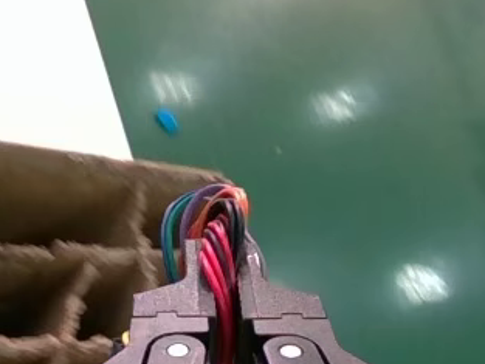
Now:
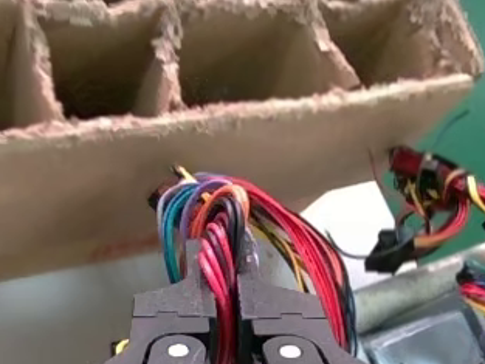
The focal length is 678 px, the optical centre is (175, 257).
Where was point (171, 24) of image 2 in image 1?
[59, 363]
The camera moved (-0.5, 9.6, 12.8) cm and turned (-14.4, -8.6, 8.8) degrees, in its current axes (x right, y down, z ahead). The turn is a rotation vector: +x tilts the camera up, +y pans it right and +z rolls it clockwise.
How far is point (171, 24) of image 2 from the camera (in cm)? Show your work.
In image 1: (59, 363)
Lens distortion: small
Corrected for the turn = (59, 363) rotated by (14.4, 8.6, -8.8) degrees = (167, 200)
Shift in y = 200 - 24 = 176 px
Pixels from centre = 200 - 257 = -57 px
Depth = (focal length * move down - pixels from centre * move ahead) / shift = (678 * 9.6 - (-57) * 12.8) / 176 = (6508.8 - (-729.6)) / 176 = 7238.4 / 176 = 41.1 cm
